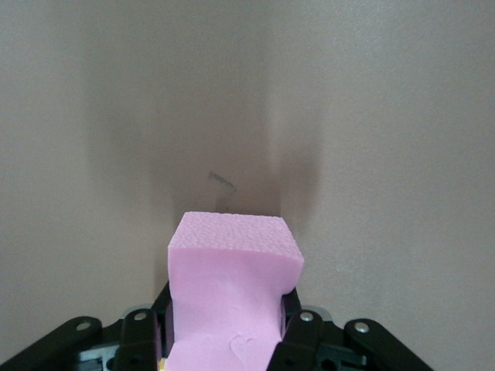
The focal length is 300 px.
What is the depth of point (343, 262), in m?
0.19
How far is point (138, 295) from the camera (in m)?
0.21
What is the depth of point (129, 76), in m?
0.18
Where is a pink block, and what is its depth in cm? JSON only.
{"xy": [234, 263], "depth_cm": 12.5}
